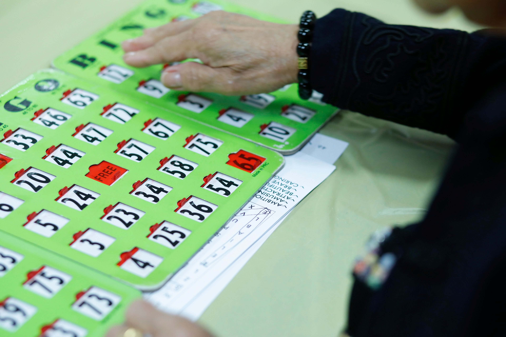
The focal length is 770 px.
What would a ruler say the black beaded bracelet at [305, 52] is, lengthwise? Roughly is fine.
Somewhere around 8cm.
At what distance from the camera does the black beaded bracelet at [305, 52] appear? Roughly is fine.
About 65cm.
